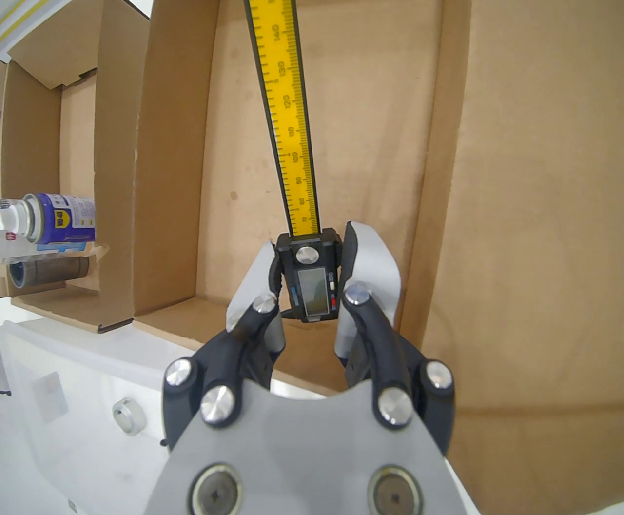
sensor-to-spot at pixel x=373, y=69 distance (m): 0.174
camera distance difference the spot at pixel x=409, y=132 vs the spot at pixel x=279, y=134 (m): 0.070
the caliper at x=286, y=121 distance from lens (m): 0.097
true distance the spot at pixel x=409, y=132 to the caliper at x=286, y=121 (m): 0.115
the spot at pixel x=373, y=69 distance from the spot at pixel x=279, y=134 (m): 0.132
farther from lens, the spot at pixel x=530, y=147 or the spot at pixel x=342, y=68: spot at pixel x=342, y=68
